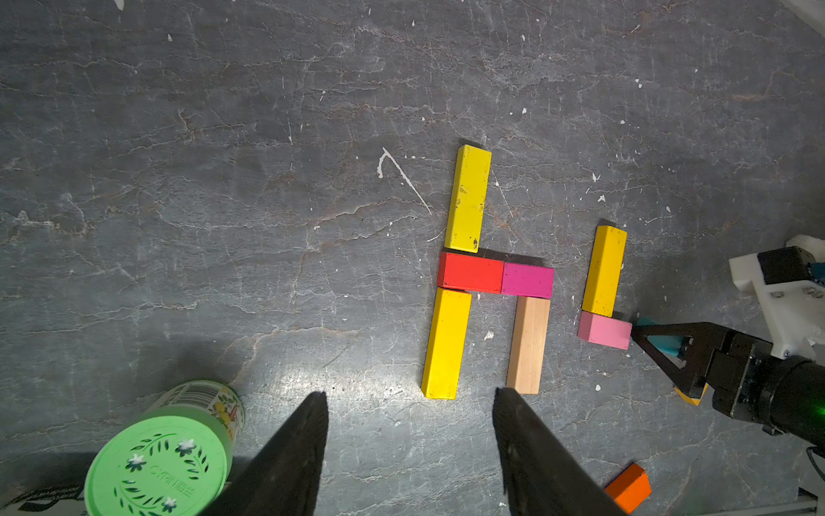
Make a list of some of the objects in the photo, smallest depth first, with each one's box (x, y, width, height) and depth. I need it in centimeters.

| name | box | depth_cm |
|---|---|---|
| green lidded canister | [85, 380, 159, 136] | 16.7 |
| red wooden block | [437, 252, 67, 42] | 25.7 |
| yellow wooden block | [422, 288, 50, 111] | 25.8 |
| yellow wooden block | [445, 145, 47, 107] | 26.0 |
| pink wooden block | [501, 263, 53, 36] | 27.8 |
| natural wood block | [506, 296, 44, 98] | 28.3 |
| pink wooden block | [578, 310, 54, 40] | 30.5 |
| yellow wooden block | [582, 226, 45, 91] | 30.9 |
| orange wooden block | [605, 464, 47, 50] | 32.5 |

